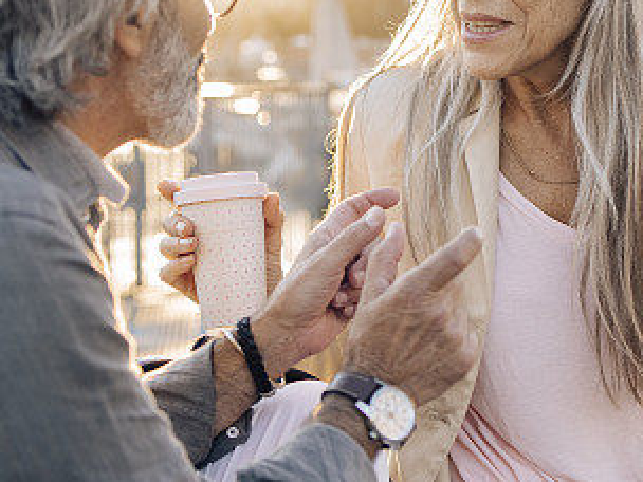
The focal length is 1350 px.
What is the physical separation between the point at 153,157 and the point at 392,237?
7.95m

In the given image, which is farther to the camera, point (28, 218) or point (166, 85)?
point (166, 85)

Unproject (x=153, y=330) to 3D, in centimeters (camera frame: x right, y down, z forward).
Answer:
(-106, 57, 864)

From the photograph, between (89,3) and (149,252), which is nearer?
(89,3)

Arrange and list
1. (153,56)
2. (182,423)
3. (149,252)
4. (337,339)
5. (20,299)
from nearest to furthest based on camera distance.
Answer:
(20,299), (153,56), (182,423), (337,339), (149,252)

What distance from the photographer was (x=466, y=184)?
91.6 inches

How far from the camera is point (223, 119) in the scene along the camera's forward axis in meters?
10.7

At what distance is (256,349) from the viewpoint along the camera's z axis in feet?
6.56

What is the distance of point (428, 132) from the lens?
239 centimetres

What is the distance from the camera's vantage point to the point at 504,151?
240 centimetres

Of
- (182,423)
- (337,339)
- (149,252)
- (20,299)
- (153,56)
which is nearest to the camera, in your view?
(20,299)

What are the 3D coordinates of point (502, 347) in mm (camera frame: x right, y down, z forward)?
(304, 179, 2255)

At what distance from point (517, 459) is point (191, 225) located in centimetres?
68

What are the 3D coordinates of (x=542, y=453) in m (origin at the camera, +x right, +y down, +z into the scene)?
(0.37, 0.35, 2.23)

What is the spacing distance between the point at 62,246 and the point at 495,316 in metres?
1.17

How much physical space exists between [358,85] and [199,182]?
60 cm

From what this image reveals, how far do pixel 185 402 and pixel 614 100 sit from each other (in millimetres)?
908

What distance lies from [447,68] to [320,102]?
8657mm

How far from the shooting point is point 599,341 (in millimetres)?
2195

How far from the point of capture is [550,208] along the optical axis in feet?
7.65

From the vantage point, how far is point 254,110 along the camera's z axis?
10.8m

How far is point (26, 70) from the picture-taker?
1.35 m

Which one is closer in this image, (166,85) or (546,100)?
(166,85)
